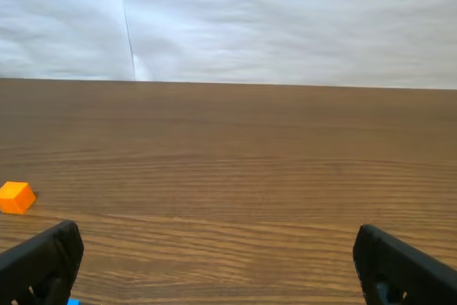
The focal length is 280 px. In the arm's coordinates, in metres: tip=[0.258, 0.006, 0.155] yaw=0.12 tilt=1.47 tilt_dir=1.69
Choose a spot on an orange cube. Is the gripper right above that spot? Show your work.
Orange cube: pixel (14, 196)
Where the gripper would land: below the image
Offset right in the image: about -0.234 m
Offset up in the image: about 0.165 m
Image right, in the arm's axes = (cos(yaw), sin(yaw)) = (cos(0.12), sin(0.12)) = (0.993, 0.120)
Image up, in the arm's axes = (-sin(yaw), cos(yaw)) = (-0.120, 0.993)
Move = offset right * image right + offset up * image up = -0.234 * (0.993, 0.120) + 0.165 * (-0.120, 0.993) = (-0.252, 0.136) m
New position = tip + move = (0.258, 0.006) + (-0.252, 0.136) = (0.006, 0.142) m
Length of the move = sqrt((-0.252)^2 + 0.136^2) = 0.286 m
Lined up (within 0.02 m)? 0.286 >= 0.02, so no
